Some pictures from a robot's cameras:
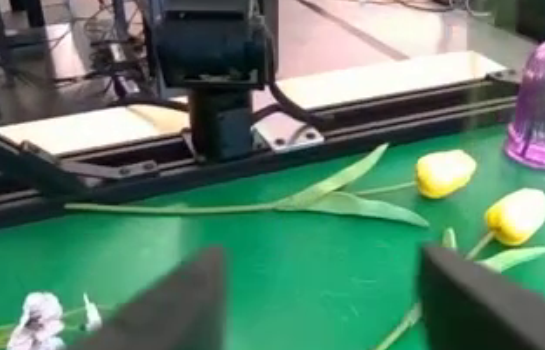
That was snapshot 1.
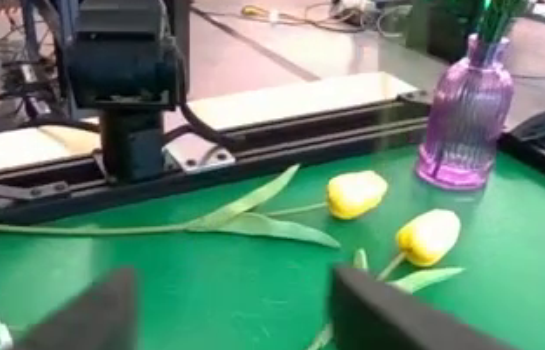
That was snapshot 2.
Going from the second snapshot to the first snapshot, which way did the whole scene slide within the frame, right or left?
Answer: right
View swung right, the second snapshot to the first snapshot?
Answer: no
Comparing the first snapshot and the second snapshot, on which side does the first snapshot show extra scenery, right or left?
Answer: left
